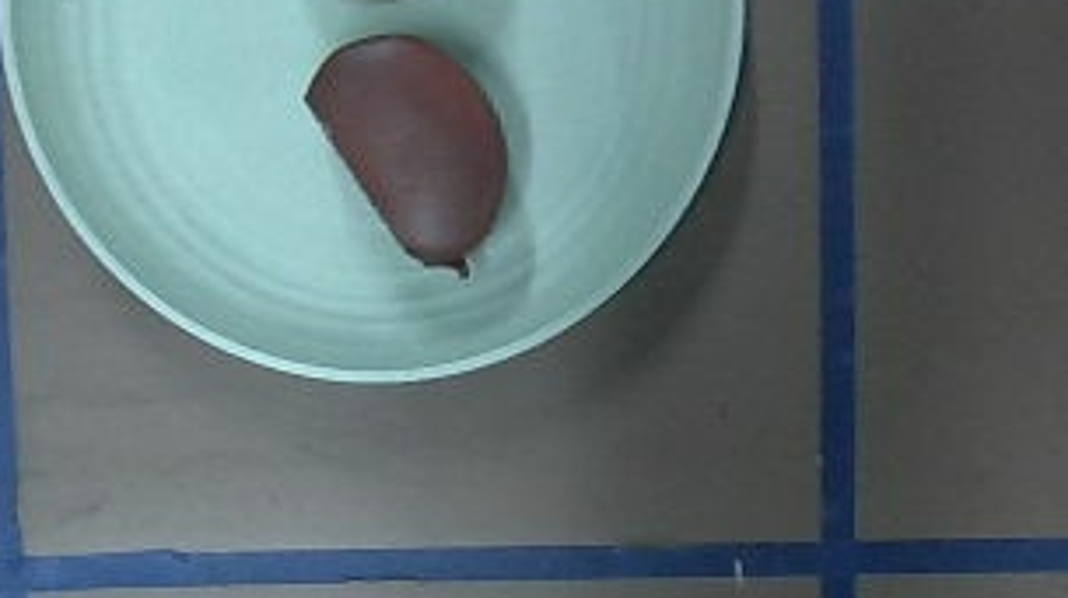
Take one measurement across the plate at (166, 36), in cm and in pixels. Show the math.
True size ≈ 20.0 cm
Edge pixels: (1, 26), (740, 26)
Apparent size = 740 - 1 = 739 px
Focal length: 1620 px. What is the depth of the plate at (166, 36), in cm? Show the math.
Depth = focal length * true size / apparent size = 1620 * 20.0 / 739 = 43.8 cm
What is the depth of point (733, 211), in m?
0.46
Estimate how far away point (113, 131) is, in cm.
45.7
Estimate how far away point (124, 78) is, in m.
0.46
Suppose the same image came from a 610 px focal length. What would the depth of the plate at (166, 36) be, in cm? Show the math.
Depth = focal length * true size / apparent size = 610 * 20.0 / 739 = 16.5 cm
